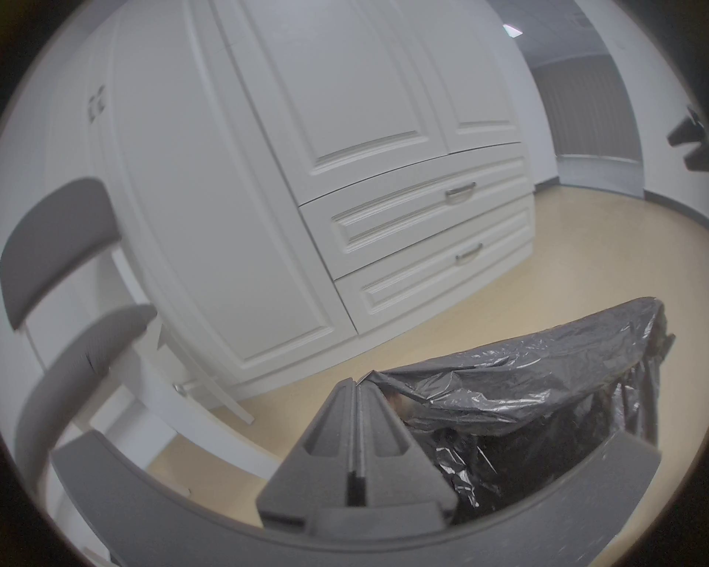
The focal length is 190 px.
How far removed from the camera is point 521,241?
56.9cm

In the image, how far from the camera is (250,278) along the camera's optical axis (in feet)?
1.314

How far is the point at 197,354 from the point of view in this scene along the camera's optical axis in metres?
0.430

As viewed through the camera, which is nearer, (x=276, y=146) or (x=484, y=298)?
(x=276, y=146)

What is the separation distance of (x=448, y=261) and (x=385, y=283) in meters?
0.200

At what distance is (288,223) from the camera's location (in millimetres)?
379

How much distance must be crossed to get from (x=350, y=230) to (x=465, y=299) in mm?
457

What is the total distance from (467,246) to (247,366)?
732 millimetres

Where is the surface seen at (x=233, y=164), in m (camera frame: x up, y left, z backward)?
(0.242, 0.242, -0.306)

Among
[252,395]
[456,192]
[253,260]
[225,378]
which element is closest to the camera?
[253,260]

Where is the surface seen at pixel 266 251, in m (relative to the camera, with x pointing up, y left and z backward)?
(0.071, 0.190, -0.389)

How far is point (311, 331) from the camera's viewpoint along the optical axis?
1.610 feet

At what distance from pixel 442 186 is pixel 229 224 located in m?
0.500

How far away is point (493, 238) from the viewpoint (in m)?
0.526

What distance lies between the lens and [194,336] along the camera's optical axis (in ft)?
1.346

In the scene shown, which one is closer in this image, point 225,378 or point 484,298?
point 225,378

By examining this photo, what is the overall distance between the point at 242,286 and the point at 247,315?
7.8cm

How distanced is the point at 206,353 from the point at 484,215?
2.957ft

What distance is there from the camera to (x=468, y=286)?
0.579m

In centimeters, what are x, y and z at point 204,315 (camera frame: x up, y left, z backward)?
(-7.8, 37.8, -40.1)

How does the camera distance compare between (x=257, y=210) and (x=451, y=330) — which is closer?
(x=257, y=210)

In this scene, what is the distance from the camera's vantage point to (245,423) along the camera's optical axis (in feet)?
1.491

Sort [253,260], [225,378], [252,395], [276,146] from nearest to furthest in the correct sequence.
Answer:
[276,146]
[253,260]
[225,378]
[252,395]
